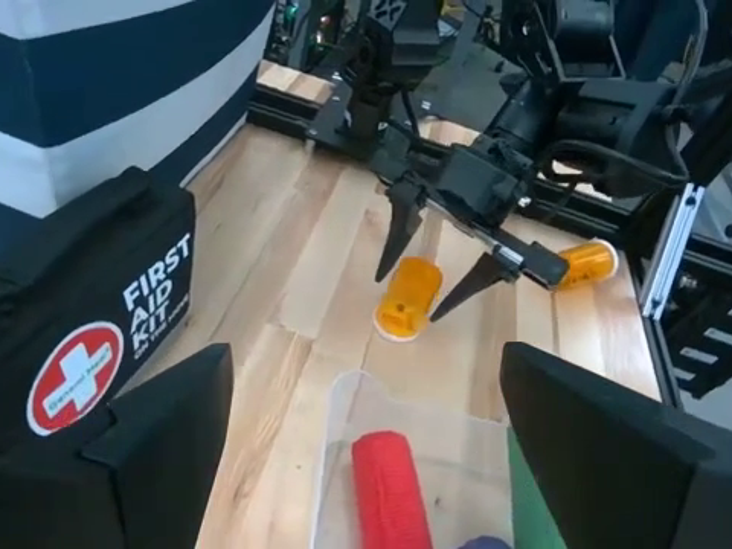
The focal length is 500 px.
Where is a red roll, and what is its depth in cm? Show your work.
Location: (385, 473)
Edges: (357, 495), (419, 488)
Size in the image = sqrt((419 - 357)^2 + (495 - 488)^2) = 62 px
Actual size: about 3.9 cm
Distance = focal length * actual size / size in the image = 500 * 3.9 / 62 = 31.5 cm
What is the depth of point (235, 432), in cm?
35.5
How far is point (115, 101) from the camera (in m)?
0.310
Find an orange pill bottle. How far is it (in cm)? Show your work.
Location: (403, 310)
Edges: (390, 338), (429, 260)
Size in the image = sqrt((429 - 390)^2 + (338 - 260)^2) = 87 px
Actual size: about 7.8 cm
Distance = focal length * actual size / size in the image = 500 * 7.8 / 87 = 44.8 cm
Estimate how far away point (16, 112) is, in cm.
27.0
